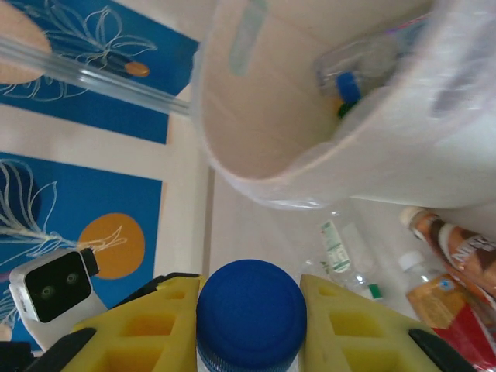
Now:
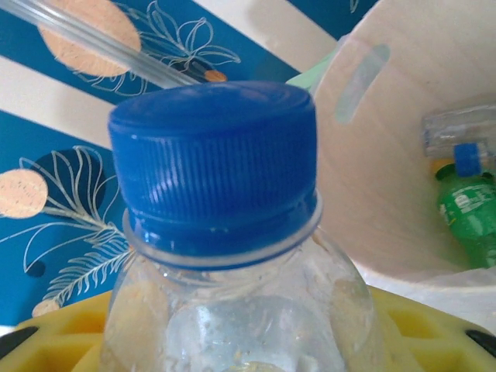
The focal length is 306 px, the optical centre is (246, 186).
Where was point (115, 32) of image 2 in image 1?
[18, 34]
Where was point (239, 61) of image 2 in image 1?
[155, 48]
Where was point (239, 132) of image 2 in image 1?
moved
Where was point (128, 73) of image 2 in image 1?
[43, 77]
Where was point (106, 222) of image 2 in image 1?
[48, 233]
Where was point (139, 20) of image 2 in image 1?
[40, 18]
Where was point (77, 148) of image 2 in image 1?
[0, 162]
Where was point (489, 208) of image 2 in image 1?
hidden
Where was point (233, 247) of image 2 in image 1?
moved
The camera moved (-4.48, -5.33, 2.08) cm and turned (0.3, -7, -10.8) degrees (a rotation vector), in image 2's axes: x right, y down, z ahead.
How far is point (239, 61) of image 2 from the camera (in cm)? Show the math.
Match in image 1: (155, 48)
Lens distortion: small
With the camera's turn undone = (155, 48) rotated by (-0.3, 7, 10.8) degrees = (221, 42)
Parallax in y = 42 - 61 = -19 px
Pixels from centre = 42 - 186 = -144 px
Depth = (focal length × move down - pixels from centre × move ahead) / parallax = (306 × (-5.33) - (-144) × 2.08) / (-19) = (-1630.98 - (-299.52)) / (-19) = -1331.46 / (-19) = 70.1 cm
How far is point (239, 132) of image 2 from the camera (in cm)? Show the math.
Match in image 1: it moved, so can't triangulate
Estimated depth ≈ 6.3 cm
